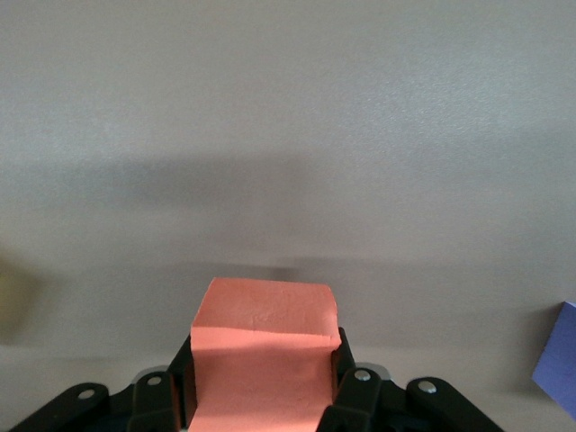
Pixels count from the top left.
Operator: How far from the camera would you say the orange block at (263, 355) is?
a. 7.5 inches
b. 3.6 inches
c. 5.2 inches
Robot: c
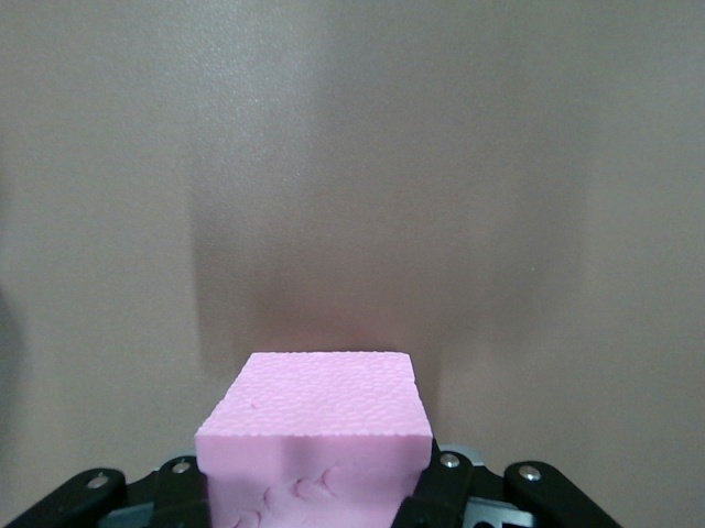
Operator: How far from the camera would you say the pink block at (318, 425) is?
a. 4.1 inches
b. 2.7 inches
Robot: a
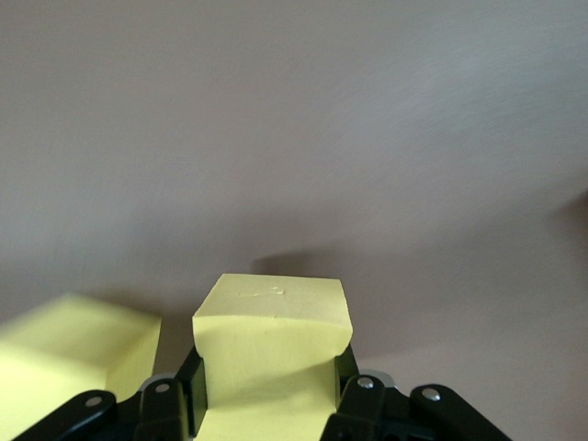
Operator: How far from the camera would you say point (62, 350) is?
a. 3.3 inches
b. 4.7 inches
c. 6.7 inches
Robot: c
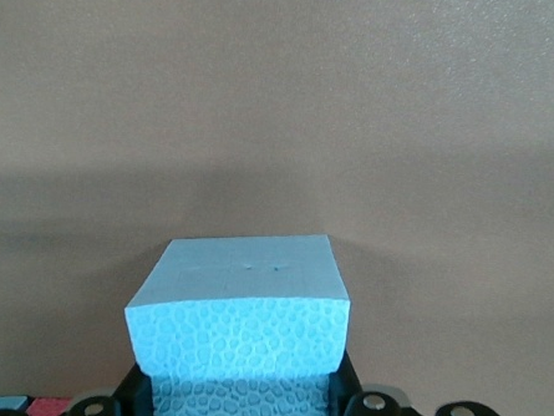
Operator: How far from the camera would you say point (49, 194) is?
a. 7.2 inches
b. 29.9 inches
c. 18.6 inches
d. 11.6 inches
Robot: a
